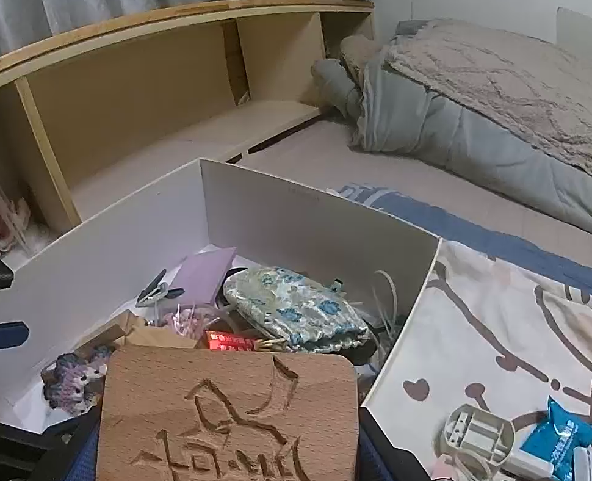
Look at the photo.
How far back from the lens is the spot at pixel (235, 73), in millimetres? The distance from the camera to the spot at pixel (235, 73) is 873 millimetres.
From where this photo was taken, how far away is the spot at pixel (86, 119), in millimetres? From the lens, the spot at pixel (86, 119) is about 603 millimetres away.
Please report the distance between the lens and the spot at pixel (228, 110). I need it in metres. Relative to the camera, the spot at pixel (228, 110) sits at a depth of 0.872 metres.
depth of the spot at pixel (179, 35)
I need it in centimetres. The spot at pixel (179, 35) appears at a camera distance of 71.1 centimetres.
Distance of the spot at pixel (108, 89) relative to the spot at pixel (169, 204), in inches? Measured in 3D, the distance from the spot at pixel (169, 204) to the spot at pixel (108, 89) is 17.5 inches.
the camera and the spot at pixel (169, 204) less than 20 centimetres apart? No
